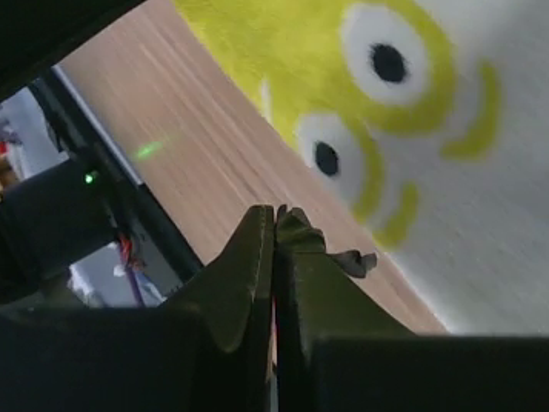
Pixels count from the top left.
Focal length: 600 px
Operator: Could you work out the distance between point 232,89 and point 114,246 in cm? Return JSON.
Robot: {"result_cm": 26.4}
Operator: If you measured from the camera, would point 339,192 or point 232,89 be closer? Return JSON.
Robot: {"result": "point 339,192"}
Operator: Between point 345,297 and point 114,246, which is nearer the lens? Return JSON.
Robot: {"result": "point 345,297"}
